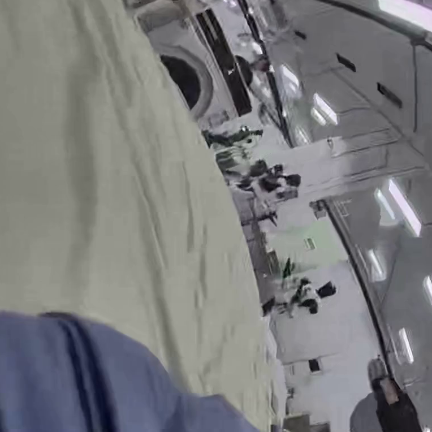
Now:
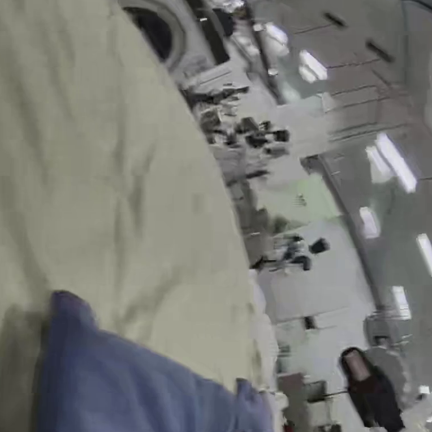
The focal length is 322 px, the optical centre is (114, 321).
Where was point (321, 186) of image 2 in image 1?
[329, 229]
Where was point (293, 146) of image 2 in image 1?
[303, 190]
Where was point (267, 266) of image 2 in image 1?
[275, 308]
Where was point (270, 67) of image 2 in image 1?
[282, 109]
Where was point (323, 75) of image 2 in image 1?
[334, 118]
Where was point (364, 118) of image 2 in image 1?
[373, 162]
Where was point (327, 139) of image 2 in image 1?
[336, 183]
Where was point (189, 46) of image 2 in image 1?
[215, 96]
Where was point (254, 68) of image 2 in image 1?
[267, 110]
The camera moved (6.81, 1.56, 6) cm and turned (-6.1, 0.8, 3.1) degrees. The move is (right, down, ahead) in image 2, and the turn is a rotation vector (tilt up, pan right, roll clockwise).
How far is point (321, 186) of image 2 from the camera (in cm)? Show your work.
Match in image 1: (329, 229)
Lens distortion: too large to triangulate
Estimated depth: about 449.7 cm
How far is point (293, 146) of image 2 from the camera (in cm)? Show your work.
Match in image 1: (303, 190)
Lens distortion: too large to triangulate
Estimated depth: about 556.3 cm
